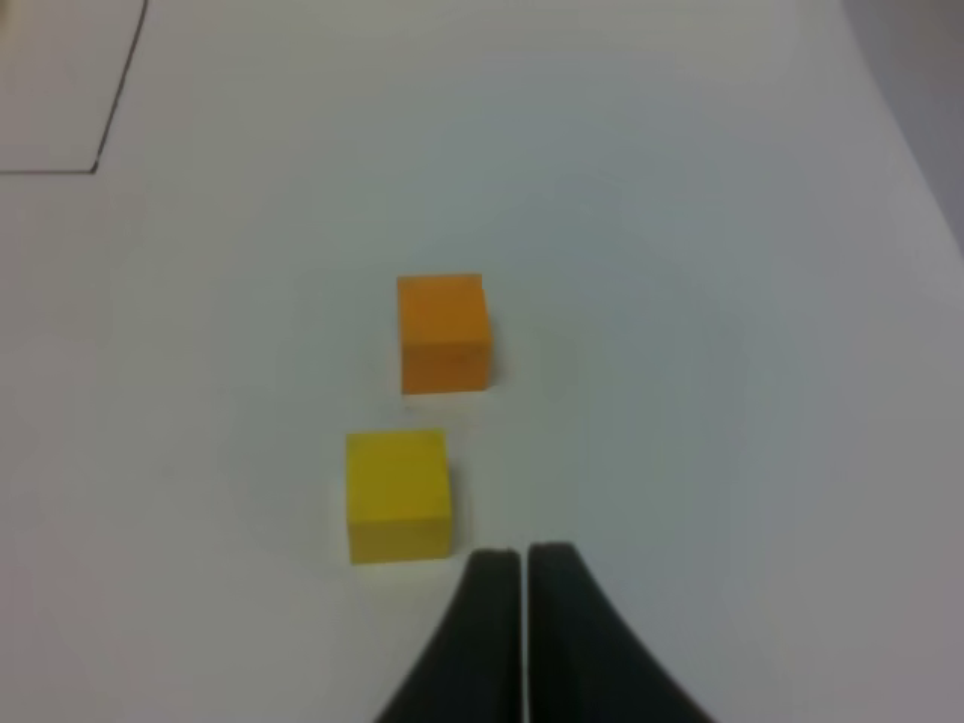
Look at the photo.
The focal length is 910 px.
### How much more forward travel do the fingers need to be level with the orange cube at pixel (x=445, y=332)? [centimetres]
Roughly 28 centimetres.

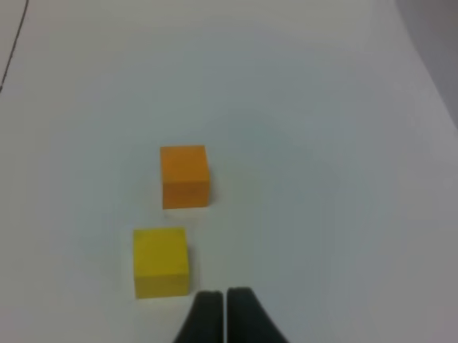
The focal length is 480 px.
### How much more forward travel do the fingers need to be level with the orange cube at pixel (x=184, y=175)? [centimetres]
Roughly 28 centimetres.

